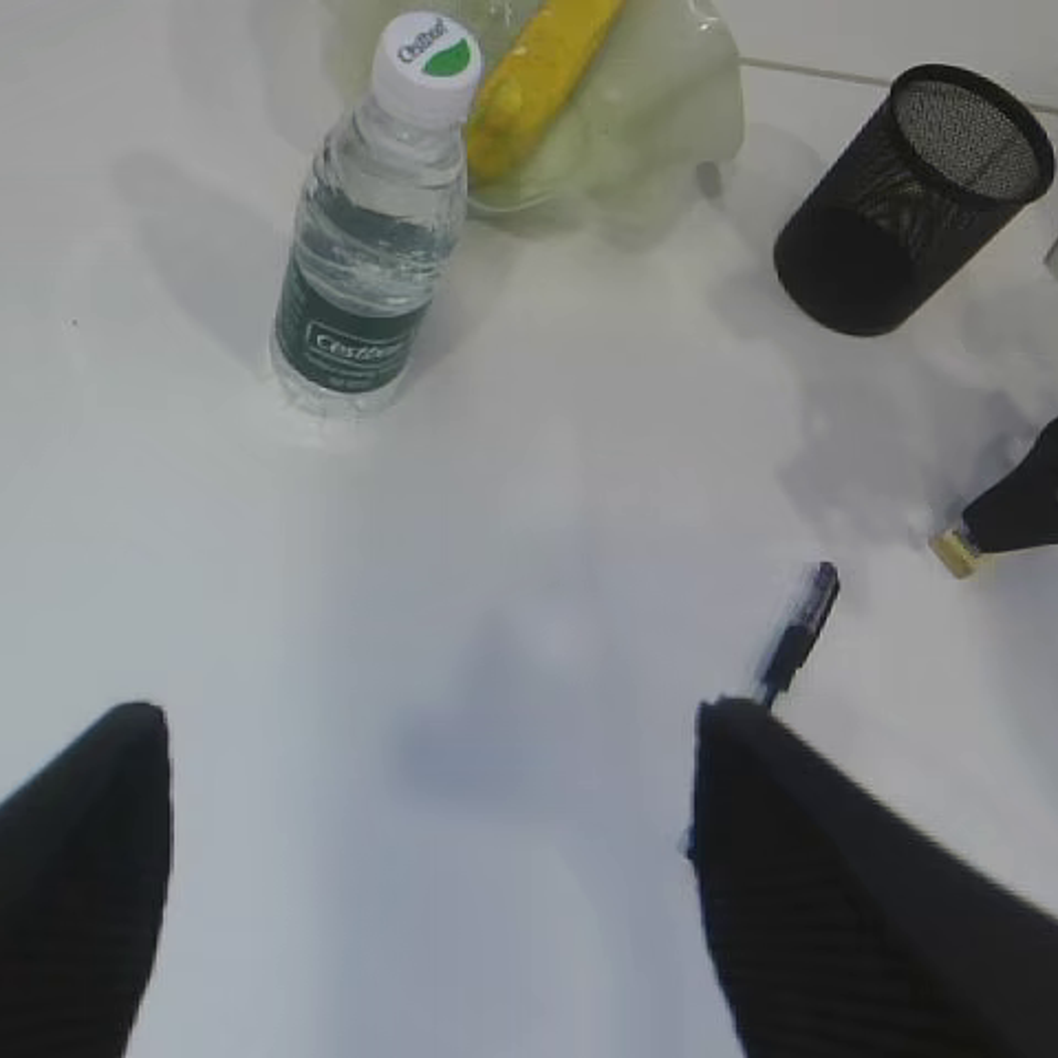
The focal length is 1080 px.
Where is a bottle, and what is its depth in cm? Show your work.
Position in the image: (382, 208)
Endpoints: (305, 185), (455, 243)
Span in the image = √((455 − 305)² + (243 − 185)²) = 161 px
Actual span ≈ 5.6 cm
Depth = focal length × actual span ÷ span in the image = 1080 × 5.6 ÷ 161 = 37.6 cm
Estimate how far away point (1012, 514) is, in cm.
46.0
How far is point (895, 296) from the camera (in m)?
0.527
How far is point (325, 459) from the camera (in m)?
0.451
